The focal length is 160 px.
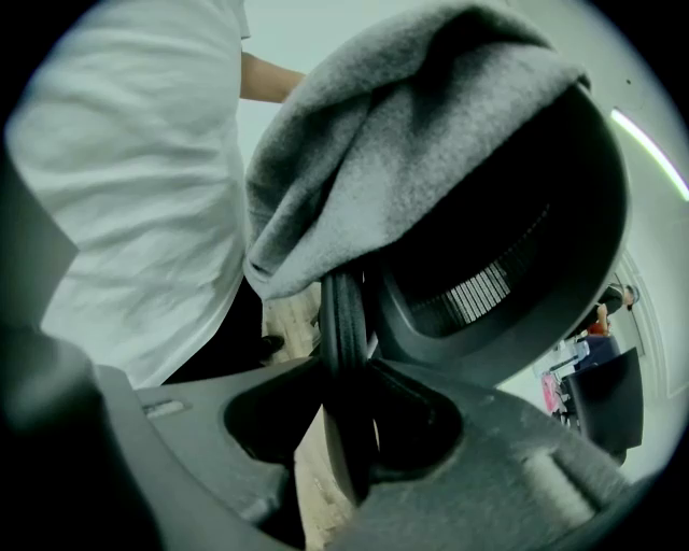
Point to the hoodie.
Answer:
[408, 139]

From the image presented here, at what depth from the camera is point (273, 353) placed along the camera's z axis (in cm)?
102.3
